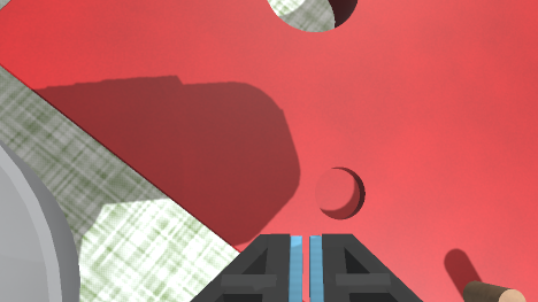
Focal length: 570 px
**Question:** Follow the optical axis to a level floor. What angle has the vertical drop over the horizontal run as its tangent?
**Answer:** 80°

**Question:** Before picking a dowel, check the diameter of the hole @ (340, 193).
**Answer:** 1.7 cm

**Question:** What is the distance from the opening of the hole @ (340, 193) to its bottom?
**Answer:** 0.7 cm

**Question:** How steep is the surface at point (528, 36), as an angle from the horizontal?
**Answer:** 0°

